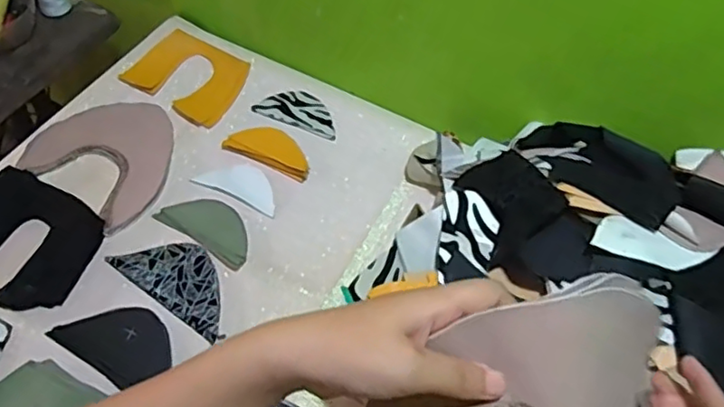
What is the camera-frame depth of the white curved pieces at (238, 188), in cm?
72.5
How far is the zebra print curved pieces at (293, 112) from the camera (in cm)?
80.5
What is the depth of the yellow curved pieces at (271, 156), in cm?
75.4
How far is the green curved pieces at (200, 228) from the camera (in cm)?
69.0
